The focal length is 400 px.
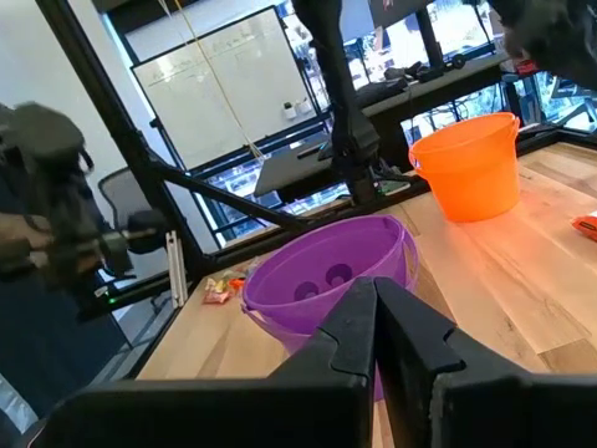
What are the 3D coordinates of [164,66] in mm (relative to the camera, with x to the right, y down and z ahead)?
(-1066, -1271, 3401)

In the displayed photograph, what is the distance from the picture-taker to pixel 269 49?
3276 millimetres

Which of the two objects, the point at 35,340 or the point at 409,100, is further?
the point at 35,340

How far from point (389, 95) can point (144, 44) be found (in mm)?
2979

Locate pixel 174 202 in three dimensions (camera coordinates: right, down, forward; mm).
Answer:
(-228, -41, 787)

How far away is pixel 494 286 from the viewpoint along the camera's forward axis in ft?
1.280

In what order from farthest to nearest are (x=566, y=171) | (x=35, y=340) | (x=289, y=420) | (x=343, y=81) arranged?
1. (x=35, y=340)
2. (x=343, y=81)
3. (x=566, y=171)
4. (x=289, y=420)

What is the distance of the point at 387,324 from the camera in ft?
0.274

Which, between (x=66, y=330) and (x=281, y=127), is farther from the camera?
(x=281, y=127)

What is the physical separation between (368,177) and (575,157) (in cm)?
33.8

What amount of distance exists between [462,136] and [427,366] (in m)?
0.616

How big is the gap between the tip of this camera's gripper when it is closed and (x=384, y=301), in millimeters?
21

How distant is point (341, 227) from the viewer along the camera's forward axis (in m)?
0.405

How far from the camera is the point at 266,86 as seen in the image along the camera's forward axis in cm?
336.8

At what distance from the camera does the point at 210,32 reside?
3292 mm

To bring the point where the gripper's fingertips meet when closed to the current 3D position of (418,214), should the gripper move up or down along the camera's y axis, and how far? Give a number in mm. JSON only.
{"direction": "up", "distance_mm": 34}

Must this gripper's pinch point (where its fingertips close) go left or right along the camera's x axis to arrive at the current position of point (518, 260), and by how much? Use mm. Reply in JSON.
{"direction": "right", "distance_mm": 214}

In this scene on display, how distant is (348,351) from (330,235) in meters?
0.346

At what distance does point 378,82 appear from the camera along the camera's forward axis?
3.993 feet

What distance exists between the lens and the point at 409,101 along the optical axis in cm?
103.5

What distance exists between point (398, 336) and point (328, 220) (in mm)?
693

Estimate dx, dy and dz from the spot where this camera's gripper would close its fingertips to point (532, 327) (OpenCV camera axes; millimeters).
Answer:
(174, 68, 211)

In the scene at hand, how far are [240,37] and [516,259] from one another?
3310 millimetres

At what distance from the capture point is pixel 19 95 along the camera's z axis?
2938mm

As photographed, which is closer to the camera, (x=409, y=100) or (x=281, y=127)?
(x=409, y=100)

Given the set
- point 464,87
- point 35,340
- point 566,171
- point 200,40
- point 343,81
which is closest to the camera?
point 566,171

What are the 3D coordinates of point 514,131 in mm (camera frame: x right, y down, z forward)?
(277, -119, 493)
